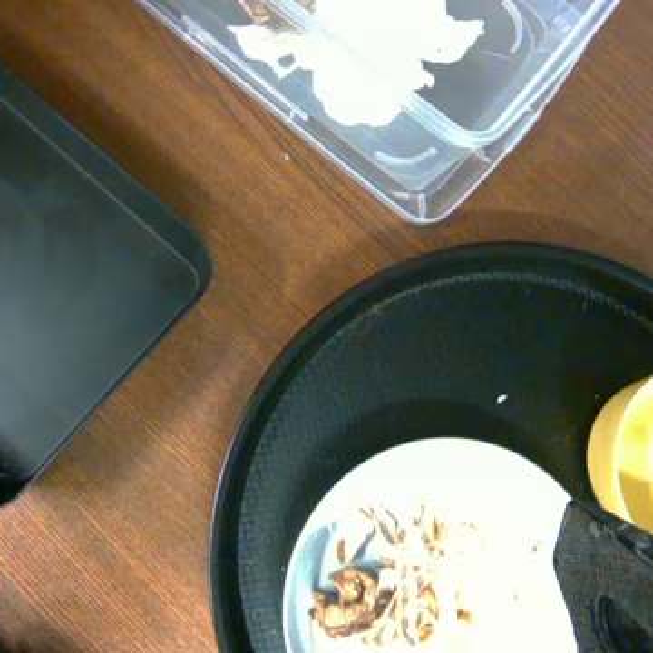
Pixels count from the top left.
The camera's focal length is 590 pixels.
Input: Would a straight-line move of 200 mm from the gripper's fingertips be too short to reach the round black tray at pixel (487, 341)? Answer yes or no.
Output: Yes.
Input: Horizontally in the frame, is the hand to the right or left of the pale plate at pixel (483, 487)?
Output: Left.
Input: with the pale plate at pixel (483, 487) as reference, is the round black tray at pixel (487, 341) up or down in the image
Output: Up.
